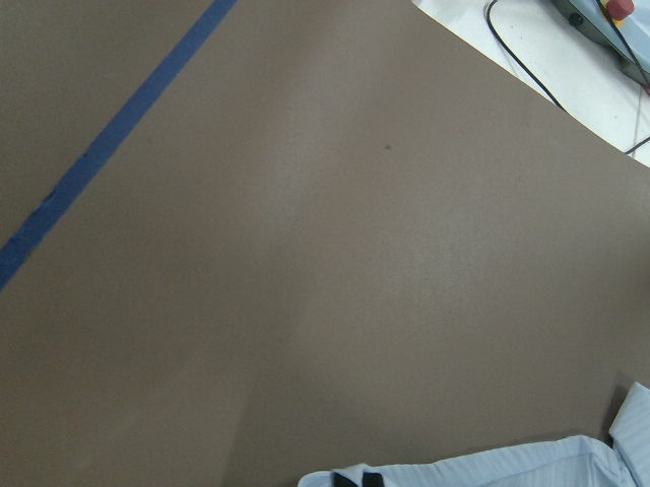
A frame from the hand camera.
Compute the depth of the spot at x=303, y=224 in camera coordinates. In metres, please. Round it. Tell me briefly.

The spot at x=303, y=224 appears at a camera distance of 0.24 m.

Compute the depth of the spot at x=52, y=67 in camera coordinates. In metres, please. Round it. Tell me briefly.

The spot at x=52, y=67 appears at a camera distance of 0.22 m.

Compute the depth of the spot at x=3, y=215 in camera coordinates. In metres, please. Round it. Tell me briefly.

The spot at x=3, y=215 appears at a camera distance of 0.19 m.

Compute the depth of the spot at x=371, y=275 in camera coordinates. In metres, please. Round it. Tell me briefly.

The spot at x=371, y=275 appears at a camera distance of 0.24 m.

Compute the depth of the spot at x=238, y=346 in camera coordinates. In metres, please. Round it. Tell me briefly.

The spot at x=238, y=346 appears at a camera distance of 0.21 m.

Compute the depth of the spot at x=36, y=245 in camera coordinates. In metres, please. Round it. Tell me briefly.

The spot at x=36, y=245 appears at a camera distance of 0.19 m.

